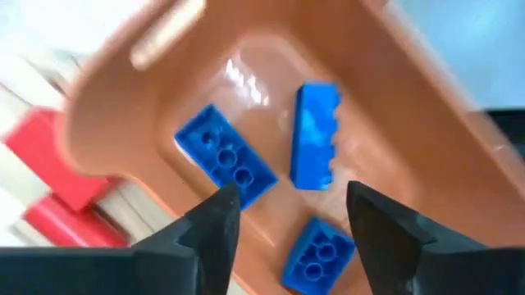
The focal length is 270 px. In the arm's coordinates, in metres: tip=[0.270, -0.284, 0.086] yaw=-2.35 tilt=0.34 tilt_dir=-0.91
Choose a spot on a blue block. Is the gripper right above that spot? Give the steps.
Blue block: at (208, 138)
Where the gripper would land: (278, 176)
Error right in the image ≈ -0.043 m
Error up in the image ≈ 0.024 m
Image right, in the arm's axes = (cos(yaw), sin(yaw)) = (cos(-2.35), sin(-2.35)) = (-0.703, -0.711)
Image up, in the arm's axes = (-sin(yaw), cos(yaw)) = (0.711, -0.703)
Move = error right × image right + error up × image up = -0.043 × (-0.703, -0.711) + 0.024 × (0.711, -0.703) = (0.047, 0.014) m
Goal = tip + move = (0.270, -0.284) + (0.047, 0.014) = (0.317, -0.270) m
Length of the move = √(0.047² + 0.014²) = 0.049 m
Lined up (within 0.02 m)? 0.049 ≥ 0.02, so no
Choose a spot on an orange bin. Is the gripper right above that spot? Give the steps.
Orange bin: at (427, 152)
Where the gripper would land: (278, 176)
Error right in the image ≈ 0.088 m
Error up in the image ≈ 0.016 m
Image right, in the arm's axes = (cos(yaw), sin(yaw)) = (cos(-2.35), sin(-2.35)) = (-0.703, -0.711)
Image up, in the arm's axes = (-sin(yaw), cos(yaw)) = (0.711, -0.703)
Move = error right × image right + error up × image up = 0.088 × (-0.703, -0.711) + 0.016 × (0.711, -0.703) = (-0.050, -0.074) m
Goal = tip + move = (0.270, -0.284) + (-0.050, -0.074) = (0.220, -0.358) m
Length of the move = √((-0.050)² + (-0.074)²) = 0.089 m
Lined up (within 0.02 m)? 0.089 ≥ 0.02, so no
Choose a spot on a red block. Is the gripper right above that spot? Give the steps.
Red block: at (29, 142)
Where the gripper would land: (278, 176)
Error right in the image ≈ -0.148 m
Error up in the image ≈ 0.022 m
Image right, in the arm's axes = (cos(yaw), sin(yaw)) = (cos(-2.35), sin(-2.35)) = (-0.703, -0.711)
Image up, in the arm's axes = (-sin(yaw), cos(yaw)) = (0.711, -0.703)
Move = error right × image right + error up × image up = -0.148 × (-0.703, -0.711) + 0.022 × (0.711, -0.703) = (0.120, 0.090) m
Goal = tip + move = (0.270, -0.284) + (0.120, 0.090) = (0.390, -0.194) m
Length of the move = √(0.120² + 0.090²) = 0.150 m
Lined up (within 0.02 m)? 0.150 ≥ 0.02, so no
